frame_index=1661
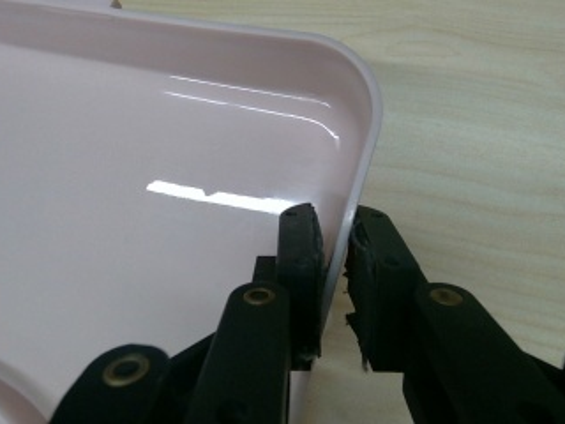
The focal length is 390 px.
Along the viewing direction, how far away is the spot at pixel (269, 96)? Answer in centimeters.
Around 17.2 centimeters.

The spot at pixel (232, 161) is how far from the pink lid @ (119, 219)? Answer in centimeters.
Around 6.3 centimeters.

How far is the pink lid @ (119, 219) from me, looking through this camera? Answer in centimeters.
Around 18.7 centimeters.

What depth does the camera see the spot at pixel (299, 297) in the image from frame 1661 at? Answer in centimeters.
Around 8.0 centimeters.

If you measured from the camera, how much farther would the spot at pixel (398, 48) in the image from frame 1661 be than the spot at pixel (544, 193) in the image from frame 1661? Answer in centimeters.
Around 2.6 centimeters.

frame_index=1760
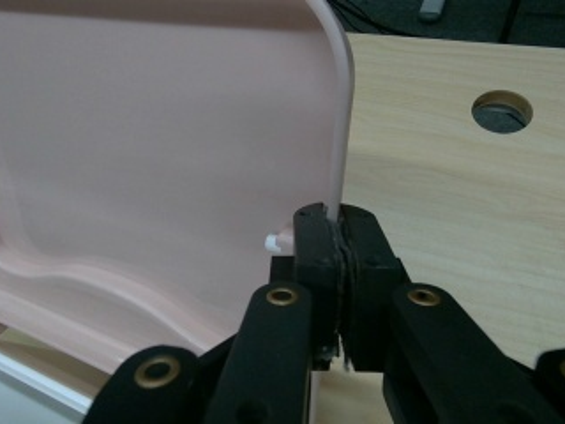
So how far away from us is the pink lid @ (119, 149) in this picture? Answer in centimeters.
Around 17.7 centimeters.

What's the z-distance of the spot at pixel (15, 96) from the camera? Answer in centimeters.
Around 19.1 centimeters.

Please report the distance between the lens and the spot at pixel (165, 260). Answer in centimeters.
Around 18.7 centimeters.

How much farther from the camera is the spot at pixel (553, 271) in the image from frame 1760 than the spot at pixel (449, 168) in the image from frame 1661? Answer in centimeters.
7.9 centimeters.

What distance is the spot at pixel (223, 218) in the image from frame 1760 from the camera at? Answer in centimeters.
Around 16.6 centimeters.

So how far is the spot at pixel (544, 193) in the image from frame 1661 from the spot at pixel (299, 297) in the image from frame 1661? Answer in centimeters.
Around 15.2 centimeters.

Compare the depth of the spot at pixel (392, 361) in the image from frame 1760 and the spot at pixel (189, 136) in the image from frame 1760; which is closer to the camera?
The spot at pixel (392, 361) in the image from frame 1760.

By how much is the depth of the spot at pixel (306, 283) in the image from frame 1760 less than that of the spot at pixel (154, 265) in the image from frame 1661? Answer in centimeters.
10.1 centimeters.

